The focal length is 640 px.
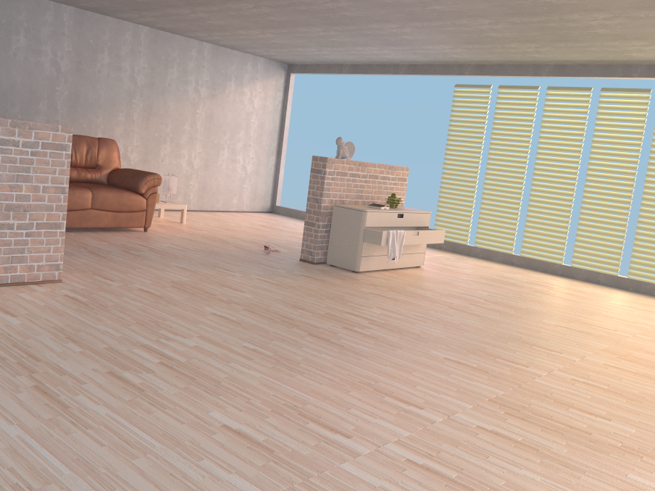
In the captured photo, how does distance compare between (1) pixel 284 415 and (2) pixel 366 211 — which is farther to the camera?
(2) pixel 366 211

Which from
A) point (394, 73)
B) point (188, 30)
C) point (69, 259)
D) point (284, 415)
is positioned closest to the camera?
point (284, 415)

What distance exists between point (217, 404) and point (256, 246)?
438cm

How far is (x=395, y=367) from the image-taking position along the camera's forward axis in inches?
136

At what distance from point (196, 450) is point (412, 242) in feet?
14.3

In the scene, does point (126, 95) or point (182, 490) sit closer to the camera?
point (182, 490)

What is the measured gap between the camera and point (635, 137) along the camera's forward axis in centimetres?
707

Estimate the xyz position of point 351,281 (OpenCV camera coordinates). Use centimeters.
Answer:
(22, 32, 571)

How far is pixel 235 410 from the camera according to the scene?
104 inches

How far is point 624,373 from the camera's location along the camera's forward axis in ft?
12.7

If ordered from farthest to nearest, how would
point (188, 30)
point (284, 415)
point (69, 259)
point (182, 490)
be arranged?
point (188, 30) → point (69, 259) → point (284, 415) → point (182, 490)

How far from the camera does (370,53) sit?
331 inches

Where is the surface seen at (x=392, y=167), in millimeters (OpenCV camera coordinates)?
(708, -851, 6999)

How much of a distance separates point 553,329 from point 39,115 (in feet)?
20.6

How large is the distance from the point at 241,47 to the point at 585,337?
6.61 m

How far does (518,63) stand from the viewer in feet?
25.6

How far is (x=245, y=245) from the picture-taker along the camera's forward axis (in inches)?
276

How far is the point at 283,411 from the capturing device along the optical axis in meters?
2.69

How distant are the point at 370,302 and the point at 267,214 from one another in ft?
18.9

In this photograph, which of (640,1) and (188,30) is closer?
(640,1)

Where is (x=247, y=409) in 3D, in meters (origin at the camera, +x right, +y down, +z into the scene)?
(-0.33, 0.68, 2.67)

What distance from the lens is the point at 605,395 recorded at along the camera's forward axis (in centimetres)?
343

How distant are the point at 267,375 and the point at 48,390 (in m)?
0.97
